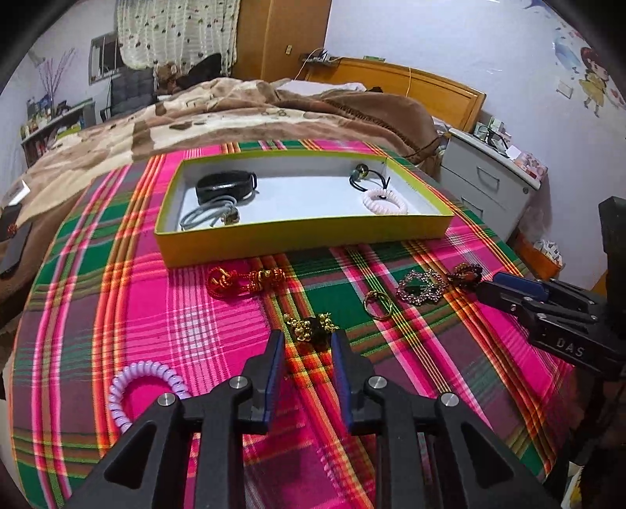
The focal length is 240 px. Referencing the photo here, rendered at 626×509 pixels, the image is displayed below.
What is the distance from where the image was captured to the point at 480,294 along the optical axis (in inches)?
6.21

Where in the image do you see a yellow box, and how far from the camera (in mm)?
[301, 235], 183 mm

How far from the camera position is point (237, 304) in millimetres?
154

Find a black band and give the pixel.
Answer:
(225, 187)

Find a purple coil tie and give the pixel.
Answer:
[137,382]

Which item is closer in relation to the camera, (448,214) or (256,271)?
(256,271)

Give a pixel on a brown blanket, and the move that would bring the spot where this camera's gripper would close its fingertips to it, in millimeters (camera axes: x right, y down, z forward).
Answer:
[235,106], offset (-328, -767, 700)

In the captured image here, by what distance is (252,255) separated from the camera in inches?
7.17

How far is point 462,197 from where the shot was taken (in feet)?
2.521

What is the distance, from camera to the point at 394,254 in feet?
0.695

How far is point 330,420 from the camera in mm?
111

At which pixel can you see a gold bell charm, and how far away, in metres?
[311, 327], 0.139 metres

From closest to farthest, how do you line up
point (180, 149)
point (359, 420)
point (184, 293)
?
point (359, 420) < point (184, 293) < point (180, 149)

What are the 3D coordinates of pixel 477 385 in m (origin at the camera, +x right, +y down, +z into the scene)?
(0.121, 0.081, 0.129)

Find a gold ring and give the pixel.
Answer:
(378, 304)

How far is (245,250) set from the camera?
0.581ft

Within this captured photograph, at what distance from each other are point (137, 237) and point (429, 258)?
28.2 cm

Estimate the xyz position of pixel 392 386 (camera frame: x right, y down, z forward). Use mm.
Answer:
(29, 40, 75)

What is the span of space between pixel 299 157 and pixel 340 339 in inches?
9.82

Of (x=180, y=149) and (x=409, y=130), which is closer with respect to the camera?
(x=180, y=149)

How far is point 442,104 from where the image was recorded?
908 millimetres

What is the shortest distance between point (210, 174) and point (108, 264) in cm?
15.3

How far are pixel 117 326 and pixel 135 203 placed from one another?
0.552ft
